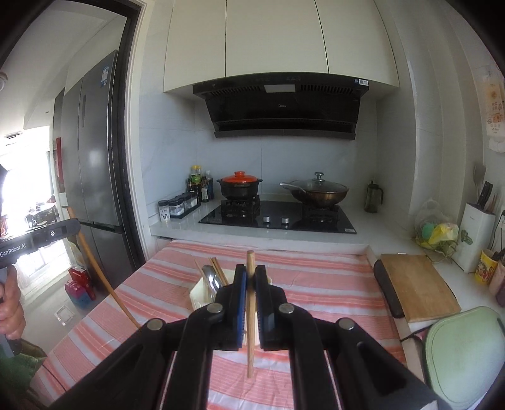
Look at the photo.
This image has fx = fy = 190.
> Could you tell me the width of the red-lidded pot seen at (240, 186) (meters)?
Approx. 0.207 m.
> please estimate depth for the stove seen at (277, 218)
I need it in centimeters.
Approx. 98.2 cm.
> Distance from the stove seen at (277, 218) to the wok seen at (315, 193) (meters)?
Approx. 0.237 m.
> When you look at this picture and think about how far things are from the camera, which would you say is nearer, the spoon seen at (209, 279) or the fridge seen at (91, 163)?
The spoon.
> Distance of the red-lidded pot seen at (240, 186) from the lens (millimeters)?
Approx. 996 mm.
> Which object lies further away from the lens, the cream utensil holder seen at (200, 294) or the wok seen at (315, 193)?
The wok.
